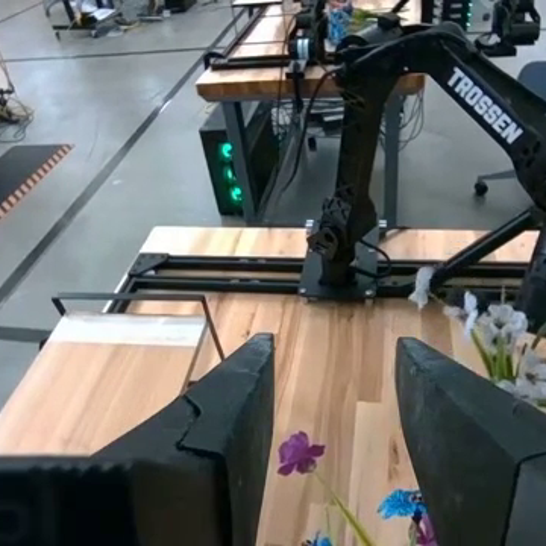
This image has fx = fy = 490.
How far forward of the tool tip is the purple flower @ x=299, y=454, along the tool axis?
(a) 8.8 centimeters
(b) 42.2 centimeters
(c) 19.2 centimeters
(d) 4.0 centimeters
c
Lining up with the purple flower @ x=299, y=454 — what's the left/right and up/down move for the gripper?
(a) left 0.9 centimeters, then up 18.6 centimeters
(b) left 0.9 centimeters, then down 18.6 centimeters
b
